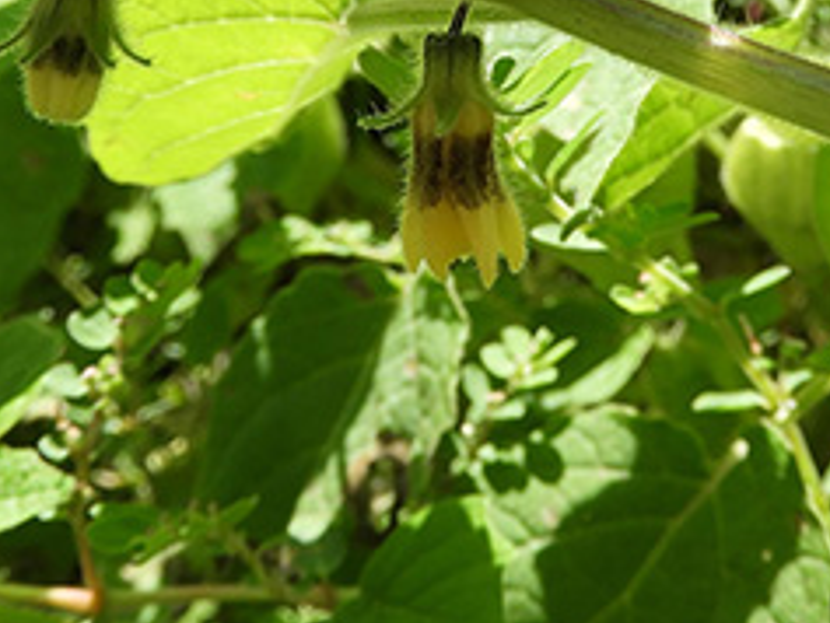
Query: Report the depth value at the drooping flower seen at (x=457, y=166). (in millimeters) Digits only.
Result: 164
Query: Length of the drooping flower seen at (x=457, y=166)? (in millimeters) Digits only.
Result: 18
